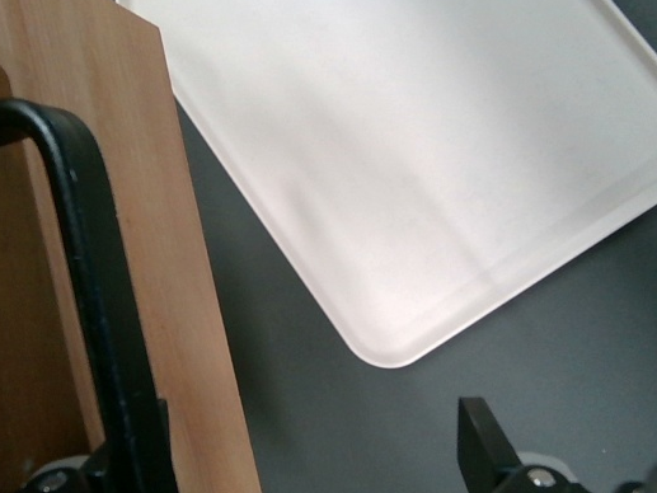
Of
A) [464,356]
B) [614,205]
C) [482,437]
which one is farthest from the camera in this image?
[464,356]

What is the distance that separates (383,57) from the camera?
34.1 cm

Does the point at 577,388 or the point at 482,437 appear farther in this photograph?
the point at 577,388

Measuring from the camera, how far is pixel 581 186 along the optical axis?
31.3 cm

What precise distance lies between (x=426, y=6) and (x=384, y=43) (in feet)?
0.121

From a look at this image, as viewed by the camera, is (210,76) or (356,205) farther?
(210,76)

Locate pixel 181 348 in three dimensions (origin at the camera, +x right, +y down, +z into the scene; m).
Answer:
(-0.056, 0.039, 0.190)

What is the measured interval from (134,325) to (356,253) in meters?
0.255

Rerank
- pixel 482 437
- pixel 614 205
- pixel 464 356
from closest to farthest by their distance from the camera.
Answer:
pixel 482 437 → pixel 614 205 → pixel 464 356

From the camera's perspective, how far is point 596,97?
0.305 meters

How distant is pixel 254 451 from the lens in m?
0.403

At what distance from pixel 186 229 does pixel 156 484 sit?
0.381 ft

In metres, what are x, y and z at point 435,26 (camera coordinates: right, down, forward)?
(0.073, -0.151, 0.329)

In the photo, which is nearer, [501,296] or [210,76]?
[501,296]

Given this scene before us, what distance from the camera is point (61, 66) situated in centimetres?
15.6

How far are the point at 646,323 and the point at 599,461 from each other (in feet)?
0.328

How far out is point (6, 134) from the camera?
117 mm

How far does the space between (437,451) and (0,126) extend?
1.118ft

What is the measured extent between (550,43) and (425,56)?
81mm

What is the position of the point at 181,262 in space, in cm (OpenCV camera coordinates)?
(-6.0, 0.6, 20.1)

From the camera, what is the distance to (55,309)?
13.4 cm

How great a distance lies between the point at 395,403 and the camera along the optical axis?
364 millimetres

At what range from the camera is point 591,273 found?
0.317 meters
